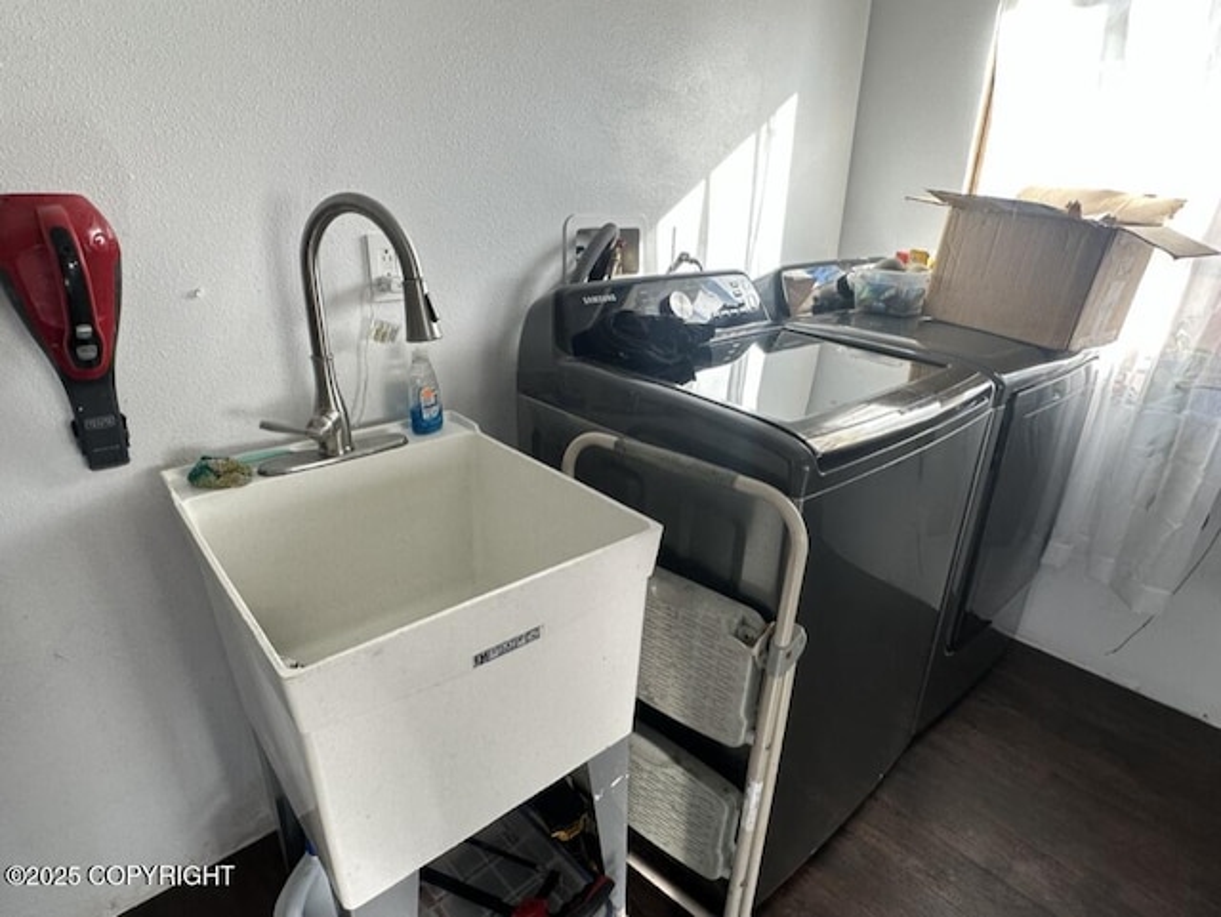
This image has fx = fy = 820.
Width across the cardboard box, please. (Unit: metres) Tell me briefly. Answer: Approximately 0.35 metres.
Could you tell me how long the pull-down faucet sprayer is in the real world? (Unit: metres) Tell me briefly. Answer: About 0.43 metres.
What does the washer lid at pixel <834, 387> measure lengthwise? (Unit: metres) Answer in a sentence. Answer: It's about 0.54 metres long.
For this photo, is the cardboard box or the pull-down faucet sprayer closer to the camera? Answer in a sentence. Answer: The pull-down faucet sprayer is closest.
What does the cardboard box measure lengthwise? (Unit: metres) Tell me briefly. Answer: About 0.60 metres, I think.
